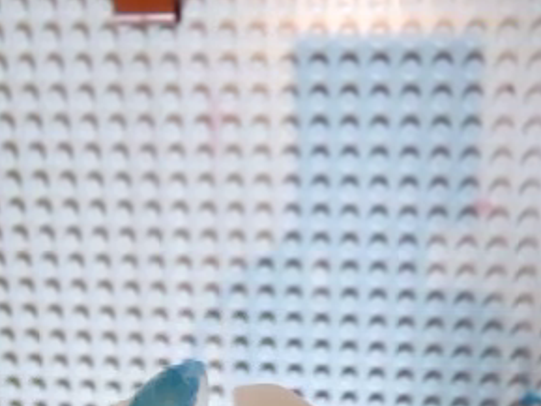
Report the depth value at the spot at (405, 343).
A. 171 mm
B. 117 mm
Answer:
A. 171 mm
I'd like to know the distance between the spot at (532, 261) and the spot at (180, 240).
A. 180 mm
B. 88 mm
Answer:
B. 88 mm
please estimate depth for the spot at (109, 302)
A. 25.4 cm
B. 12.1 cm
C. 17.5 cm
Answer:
C. 17.5 cm
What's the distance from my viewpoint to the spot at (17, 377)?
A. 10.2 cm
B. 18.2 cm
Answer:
B. 18.2 cm
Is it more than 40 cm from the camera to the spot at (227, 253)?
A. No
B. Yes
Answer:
A. No
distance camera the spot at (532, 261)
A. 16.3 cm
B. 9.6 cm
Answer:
A. 16.3 cm
